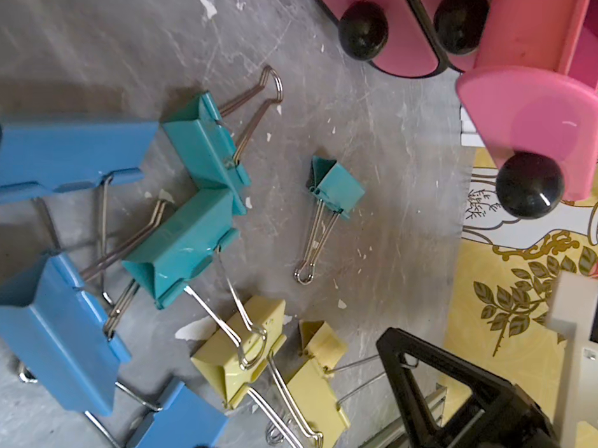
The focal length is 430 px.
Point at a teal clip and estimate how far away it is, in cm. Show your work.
Location: (170, 258)
Endpoints: (142, 286), (233, 202)
Size in the image = √((233 − 142)² + (286 − 202)²) = 124 px
Real size ≈ 5.2 cm
Depth = focal length × real size / size in the image = 430 × 5.2 / 124 = 18.0 cm
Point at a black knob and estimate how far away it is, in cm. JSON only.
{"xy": [531, 176], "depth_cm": 19.4}
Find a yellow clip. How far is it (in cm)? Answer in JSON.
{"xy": [217, 361], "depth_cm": 21.1}
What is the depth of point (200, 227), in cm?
18.0
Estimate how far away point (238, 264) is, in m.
0.237
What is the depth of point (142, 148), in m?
0.162
